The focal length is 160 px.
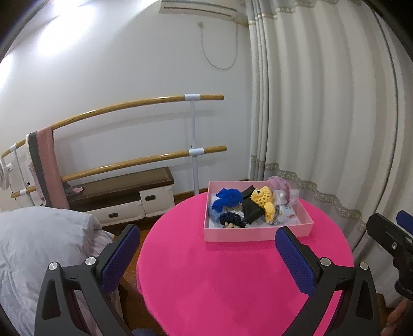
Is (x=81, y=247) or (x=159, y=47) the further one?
(x=159, y=47)

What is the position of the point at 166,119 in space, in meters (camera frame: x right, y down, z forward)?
(-0.393, -0.574, 1.463)

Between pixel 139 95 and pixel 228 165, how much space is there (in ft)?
4.18

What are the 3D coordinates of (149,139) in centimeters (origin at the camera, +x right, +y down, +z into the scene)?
(-55.7, -39.0, 148.4)

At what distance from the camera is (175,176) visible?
1748mm

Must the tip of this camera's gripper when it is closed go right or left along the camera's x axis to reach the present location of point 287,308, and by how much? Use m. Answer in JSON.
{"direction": "right", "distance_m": 0.153}

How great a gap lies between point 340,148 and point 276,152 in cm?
72.1

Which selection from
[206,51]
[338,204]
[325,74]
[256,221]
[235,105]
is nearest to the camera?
[256,221]

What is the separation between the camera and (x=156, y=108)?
4.526ft

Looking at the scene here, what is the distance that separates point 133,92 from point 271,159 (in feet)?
4.84

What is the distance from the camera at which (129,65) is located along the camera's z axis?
1085 mm

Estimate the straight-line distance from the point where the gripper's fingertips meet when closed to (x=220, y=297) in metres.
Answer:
0.23

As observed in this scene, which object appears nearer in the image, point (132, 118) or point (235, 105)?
point (132, 118)

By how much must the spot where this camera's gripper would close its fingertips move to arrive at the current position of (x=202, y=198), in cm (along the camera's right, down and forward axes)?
(-1.7, 3.1, 45.4)

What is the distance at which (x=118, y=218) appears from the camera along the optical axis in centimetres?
132.6

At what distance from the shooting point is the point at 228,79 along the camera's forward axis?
1.49 metres

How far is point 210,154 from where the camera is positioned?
181.3 centimetres

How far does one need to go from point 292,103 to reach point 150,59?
4.314ft

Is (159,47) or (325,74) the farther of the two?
(159,47)

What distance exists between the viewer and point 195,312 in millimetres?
227

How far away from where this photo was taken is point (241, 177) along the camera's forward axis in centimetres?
211.2

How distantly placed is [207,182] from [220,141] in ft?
1.65

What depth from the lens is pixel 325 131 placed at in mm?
919

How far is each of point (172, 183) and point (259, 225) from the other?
1.06 metres

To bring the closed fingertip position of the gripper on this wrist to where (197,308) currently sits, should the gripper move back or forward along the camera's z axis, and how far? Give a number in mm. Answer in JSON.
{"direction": "forward", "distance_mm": 104}

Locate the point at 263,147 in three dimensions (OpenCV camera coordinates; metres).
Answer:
(0.573, -0.320, 1.560)

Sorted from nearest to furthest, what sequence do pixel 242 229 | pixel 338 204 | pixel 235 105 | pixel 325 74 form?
pixel 242 229 < pixel 325 74 < pixel 338 204 < pixel 235 105
